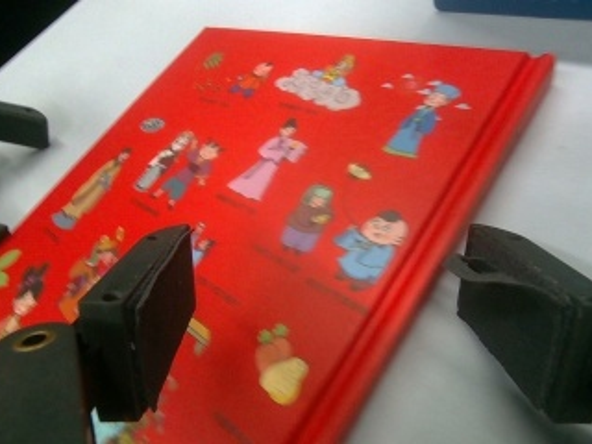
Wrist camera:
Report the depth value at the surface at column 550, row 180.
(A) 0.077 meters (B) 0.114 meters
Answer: B
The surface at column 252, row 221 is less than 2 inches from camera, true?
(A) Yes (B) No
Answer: B
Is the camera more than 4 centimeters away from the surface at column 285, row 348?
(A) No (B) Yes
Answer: B
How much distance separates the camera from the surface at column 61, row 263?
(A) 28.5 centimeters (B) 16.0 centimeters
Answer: B
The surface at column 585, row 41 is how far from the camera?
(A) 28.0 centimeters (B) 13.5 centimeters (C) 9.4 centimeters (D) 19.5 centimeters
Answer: B
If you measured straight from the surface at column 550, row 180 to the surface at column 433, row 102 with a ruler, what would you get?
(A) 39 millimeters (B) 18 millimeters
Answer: A
